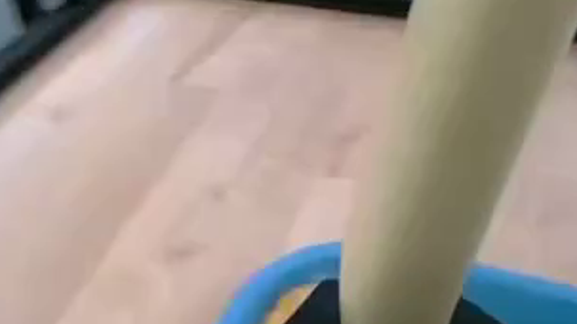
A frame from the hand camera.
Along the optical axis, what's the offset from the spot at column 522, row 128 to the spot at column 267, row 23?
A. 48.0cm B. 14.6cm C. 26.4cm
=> A. 48.0cm
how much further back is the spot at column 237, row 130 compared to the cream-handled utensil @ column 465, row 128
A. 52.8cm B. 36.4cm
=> B. 36.4cm
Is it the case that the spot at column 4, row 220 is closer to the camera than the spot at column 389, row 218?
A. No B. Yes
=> A. No
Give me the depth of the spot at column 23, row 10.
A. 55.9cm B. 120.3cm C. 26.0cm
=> A. 55.9cm
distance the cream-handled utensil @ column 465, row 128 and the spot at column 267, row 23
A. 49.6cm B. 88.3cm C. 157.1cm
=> A. 49.6cm
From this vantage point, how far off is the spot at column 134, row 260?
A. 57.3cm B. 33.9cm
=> B. 33.9cm
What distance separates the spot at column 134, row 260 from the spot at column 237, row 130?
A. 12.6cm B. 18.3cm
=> A. 12.6cm
